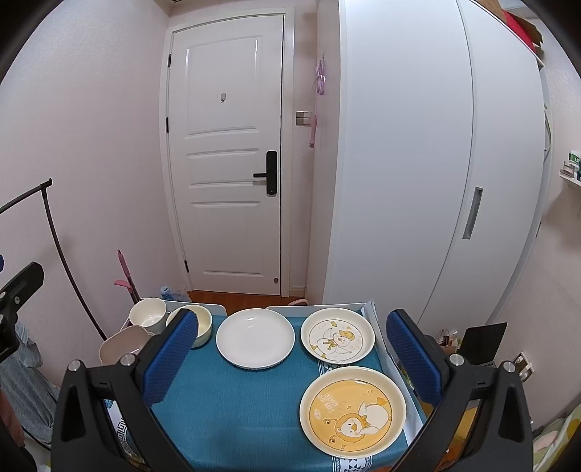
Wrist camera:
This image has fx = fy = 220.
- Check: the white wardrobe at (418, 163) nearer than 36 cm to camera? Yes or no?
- no
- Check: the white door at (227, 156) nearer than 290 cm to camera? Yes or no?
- yes
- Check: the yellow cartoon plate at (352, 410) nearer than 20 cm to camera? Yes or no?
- no
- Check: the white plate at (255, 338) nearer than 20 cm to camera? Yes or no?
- no
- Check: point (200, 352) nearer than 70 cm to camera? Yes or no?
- yes
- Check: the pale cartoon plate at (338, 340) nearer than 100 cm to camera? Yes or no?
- yes
